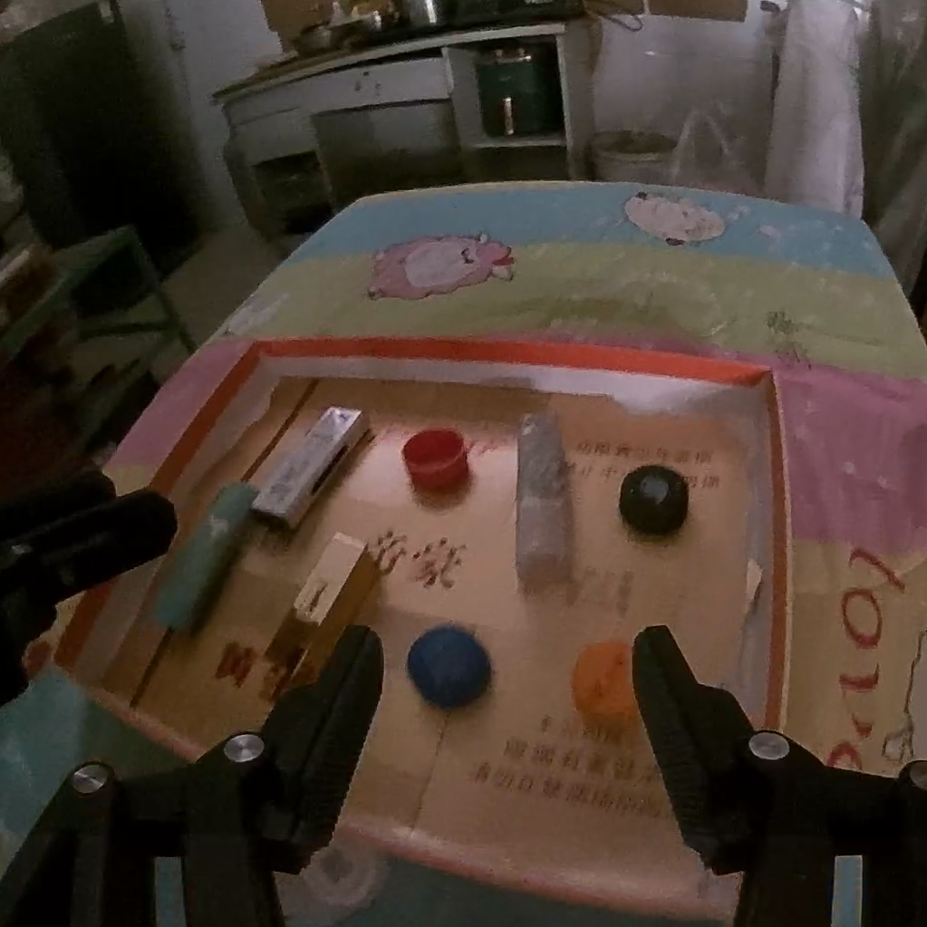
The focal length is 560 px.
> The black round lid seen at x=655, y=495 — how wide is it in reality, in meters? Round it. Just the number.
0.03
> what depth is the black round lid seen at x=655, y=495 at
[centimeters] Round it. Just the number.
22
